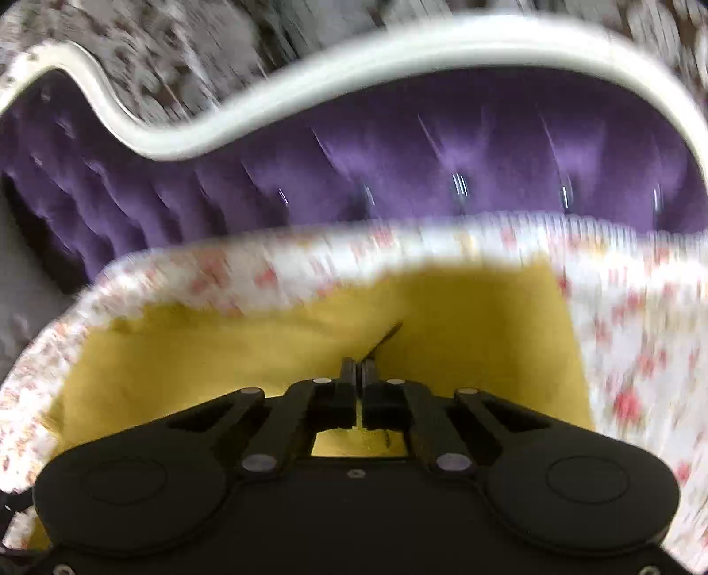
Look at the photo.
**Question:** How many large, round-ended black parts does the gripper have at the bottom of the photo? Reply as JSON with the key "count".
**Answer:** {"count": 2}

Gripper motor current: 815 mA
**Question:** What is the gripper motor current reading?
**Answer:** 815 mA

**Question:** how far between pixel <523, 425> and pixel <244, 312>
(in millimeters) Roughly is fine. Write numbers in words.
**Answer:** two hundred twenty-eight millimetres

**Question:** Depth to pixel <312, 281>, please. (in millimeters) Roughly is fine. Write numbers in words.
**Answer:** two hundred sixty-six millimetres

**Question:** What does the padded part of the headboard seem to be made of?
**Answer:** Shiny, velvet-like fabric

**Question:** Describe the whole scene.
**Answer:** A black gripper is held over a bed, where a mustard-yellow piece of cloth is spread on a white sheet with a red and pink floral pattern. Behind it is a purple tufted headboard with a curved white frame, against a patterned grey and brown wall.

